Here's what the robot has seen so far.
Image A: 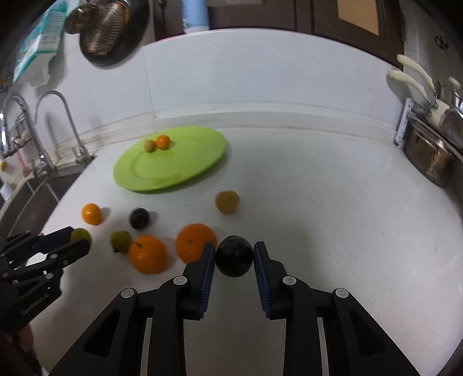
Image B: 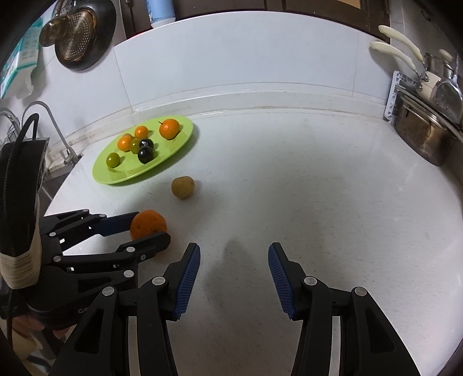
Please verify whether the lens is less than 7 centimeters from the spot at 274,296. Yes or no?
no

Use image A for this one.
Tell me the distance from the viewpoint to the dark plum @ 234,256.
approximately 11.3 centimeters

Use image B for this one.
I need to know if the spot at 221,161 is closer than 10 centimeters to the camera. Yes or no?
no

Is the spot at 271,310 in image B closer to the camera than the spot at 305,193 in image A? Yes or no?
yes

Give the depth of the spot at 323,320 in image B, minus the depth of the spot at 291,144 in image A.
-28.9 centimeters

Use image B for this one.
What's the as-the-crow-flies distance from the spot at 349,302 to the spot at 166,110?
approximately 46.9 centimeters

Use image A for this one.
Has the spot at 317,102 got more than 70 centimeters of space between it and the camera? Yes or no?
no

